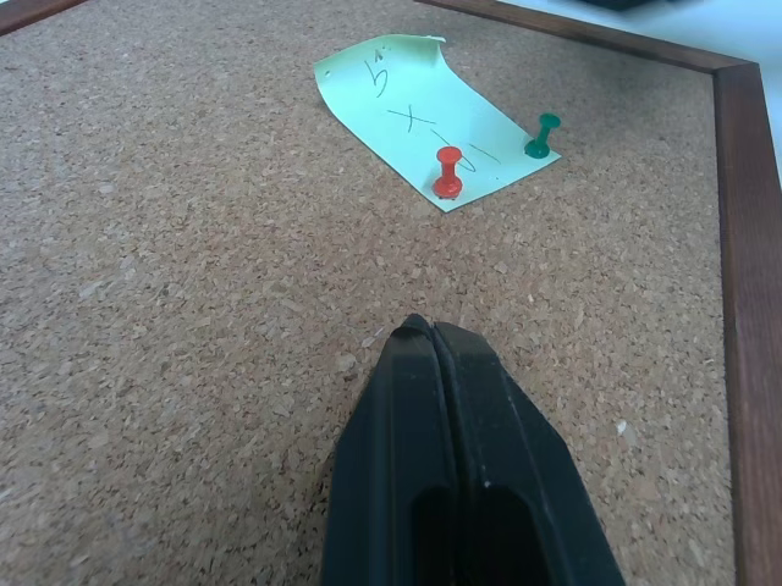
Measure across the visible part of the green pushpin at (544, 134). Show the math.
True size ≈ 1.4 cm
Edge pixels: (533, 158), (554, 114)
Size in pixels = √((554 − 533)² + (158 − 114)²) = 49 px
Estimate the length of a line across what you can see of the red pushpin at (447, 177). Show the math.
True size ≈ 1.4 cm
Edge pixels: (447, 147), (447, 198)
Size in pixels = 198 − 147 = 51 px
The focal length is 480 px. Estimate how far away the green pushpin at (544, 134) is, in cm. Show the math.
Distance from the camera = focal length × true size ÷ size in pixels = 480 × 1.4 ÷ 49 = 13.7 cm
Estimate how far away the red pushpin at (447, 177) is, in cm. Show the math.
Distance from the camera = focal length × true size ÷ size in pixels = 480 × 1.4 ÷ 51 = 13.2 cm
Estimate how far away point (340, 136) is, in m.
0.155
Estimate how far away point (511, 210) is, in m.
0.138
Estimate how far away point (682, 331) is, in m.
0.115
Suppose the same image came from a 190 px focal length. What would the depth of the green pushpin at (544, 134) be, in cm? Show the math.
Distance from the camera = focal length × true size ÷ size in pixels = 190 × 1.4 ÷ 49 = 5.4 cm
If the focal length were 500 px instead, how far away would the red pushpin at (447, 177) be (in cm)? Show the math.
Distance from the camera = focal length × true size ÷ size in pixels = 500 × 1.4 ÷ 51 = 13.7 cm
